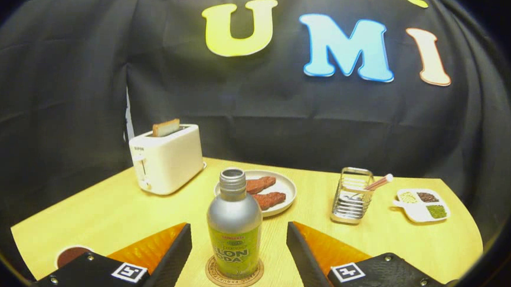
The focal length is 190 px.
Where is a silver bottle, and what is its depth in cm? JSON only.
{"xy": [234, 226], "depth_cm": 17.6}
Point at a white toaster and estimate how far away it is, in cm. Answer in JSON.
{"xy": [167, 157], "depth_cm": 47.5}
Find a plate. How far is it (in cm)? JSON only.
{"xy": [290, 198], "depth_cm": 41.2}
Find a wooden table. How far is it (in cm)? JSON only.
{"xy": [389, 238], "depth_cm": 24.8}
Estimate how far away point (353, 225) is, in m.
0.313
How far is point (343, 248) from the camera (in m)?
0.092
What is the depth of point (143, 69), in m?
0.875
